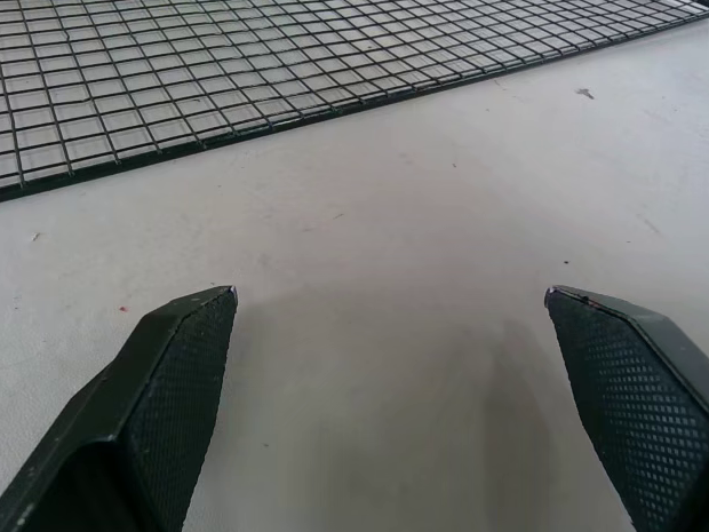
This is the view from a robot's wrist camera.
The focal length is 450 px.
Q1. Where along the depth axis is pixel column 345, row 117, counting from the camera?
A1. 17.0 centimeters

Q2. Where along the depth axis is pixel column 230, row 362, counting from the camera?
A2. 10.3 centimeters

Q3. Where along the depth axis is pixel column 696, row 372, counting from the camera?
A3. 6.2 centimeters

Q4. Where along the depth axis is pixel column 678, row 374, counting from the camera?
A4. 6.2 centimeters

Q5. Where along the depth axis is pixel column 546, row 511, counting from the camera?
A5. 8.6 centimeters

Q6. Where along the depth axis is pixel column 437, row 61, counting from the camera?
A6. 20.5 centimeters

